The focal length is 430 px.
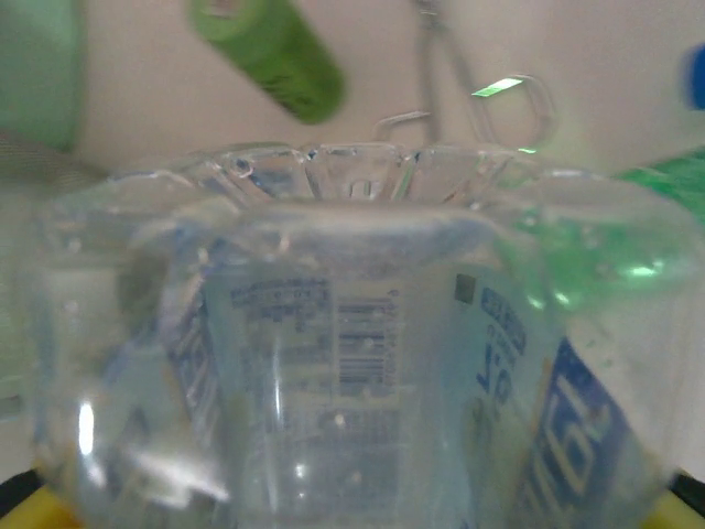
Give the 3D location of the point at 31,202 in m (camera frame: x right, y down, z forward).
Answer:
(-0.198, -0.039, 0.266)

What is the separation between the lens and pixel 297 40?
0.236 metres

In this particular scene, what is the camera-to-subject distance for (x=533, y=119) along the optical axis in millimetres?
256

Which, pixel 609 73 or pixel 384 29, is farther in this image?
pixel 384 29

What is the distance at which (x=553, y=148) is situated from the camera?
25.1 centimetres

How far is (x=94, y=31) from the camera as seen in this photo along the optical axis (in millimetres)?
407

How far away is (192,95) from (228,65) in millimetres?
40

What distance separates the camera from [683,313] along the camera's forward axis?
0.147 meters

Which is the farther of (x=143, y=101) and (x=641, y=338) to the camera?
(x=143, y=101)

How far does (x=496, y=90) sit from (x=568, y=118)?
4.6 centimetres

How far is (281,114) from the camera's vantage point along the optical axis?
0.322 m

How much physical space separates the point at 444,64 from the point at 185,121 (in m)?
0.212

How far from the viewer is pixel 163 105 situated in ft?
1.202

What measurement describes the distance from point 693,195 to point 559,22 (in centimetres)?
14.4

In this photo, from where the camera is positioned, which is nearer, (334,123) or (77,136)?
(334,123)

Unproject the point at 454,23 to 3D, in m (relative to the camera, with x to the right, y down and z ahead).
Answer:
(0.067, -0.156, 0.278)

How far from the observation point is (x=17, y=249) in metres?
0.250
